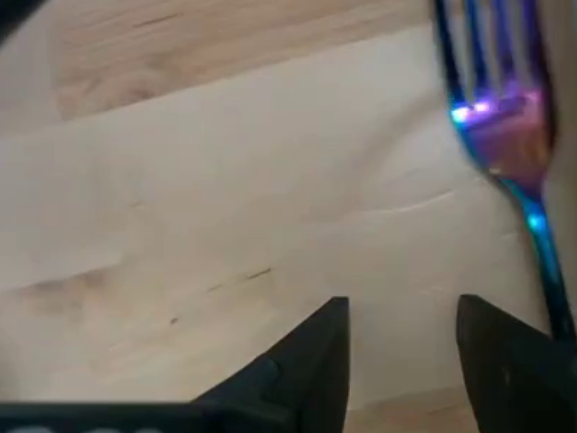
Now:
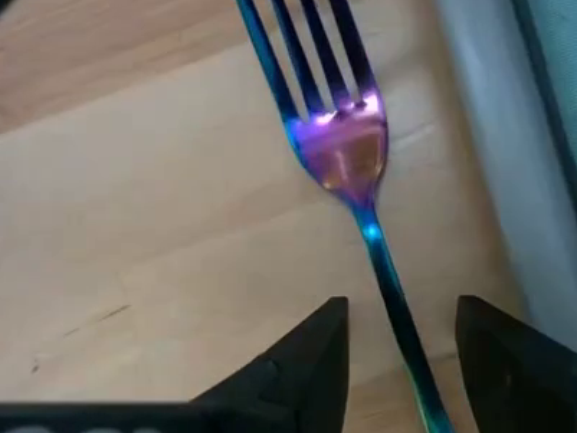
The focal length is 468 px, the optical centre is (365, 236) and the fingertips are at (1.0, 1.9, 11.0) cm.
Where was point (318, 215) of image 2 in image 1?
[478, 201]
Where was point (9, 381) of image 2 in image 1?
[146, 330]
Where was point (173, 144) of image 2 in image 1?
[337, 117]
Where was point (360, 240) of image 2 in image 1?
[521, 230]
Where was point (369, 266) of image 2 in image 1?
[525, 257]
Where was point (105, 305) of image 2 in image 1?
[251, 266]
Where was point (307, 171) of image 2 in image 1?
[472, 157]
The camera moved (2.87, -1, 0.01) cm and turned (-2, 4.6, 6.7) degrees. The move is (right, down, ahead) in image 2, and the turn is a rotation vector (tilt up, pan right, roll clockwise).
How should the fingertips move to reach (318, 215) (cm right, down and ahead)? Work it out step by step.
Same point in image 1: (478, 201)
Lens distortion: small
With the camera's turn undone = (478, 201) rotated by (2, -4.6, -6.7) degrees = (434, 175)
Shift in x = 434 - 318 = 116 px
Pixels from centre = 434 - 365 = 69 px
Depth = (focal length · move right - pixels from centre · move ahead) / shift = (468 · 2.87 - 69 · 0.01) / 116 = (1343.16 - 0.69) / 116 = 1342.47 / 116 = 11.6 cm
Right of the camera = (x - centre x) · depth / focal length = (318 - 365) · 11.6 / 468 = -1.2 cm
Down from the camera = (y - centre y) · depth / focal length = (215 - 236) · 11.6 / 468 = -0.5 cm
Offset = (right, down, depth) - fingertips = (-1.2, -0.5, 11.6) - (1.0, 1.9, 11.0) = (-2.2, -2.4, 0.6) cm
Is that point where the fingertips would close? no
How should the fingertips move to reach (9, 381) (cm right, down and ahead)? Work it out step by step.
Same point in image 1: (146, 330)
Lens distortion: small
With the camera's turn undone = (146, 330) rotated by (2, -4.6, -6.7) degrees = (112, 345)
Shift in x = 112 - 9 = 103 px
Pixels from centre = 112 - 365 = -253 px
Depth = (focal length · move right - pixels from centre · move ahead) / shift = (468 · 2.87 - (-253) · 0.01) / 103 = (1343.16 - (-2.53)) / 103 = 1345.69 / 103 = 13.1 cm
Right of the camera ≈ -10.2 cm
Down from the camera ≈ 4.1 cm
Offset = (right, down, depth) - fingertips = (-10.2, 4.1, 13.1) - (1.0, 1.9, 11.0) = (-11.2, 2.2, 2.1) cm
Is that point where the fingertips would close? no
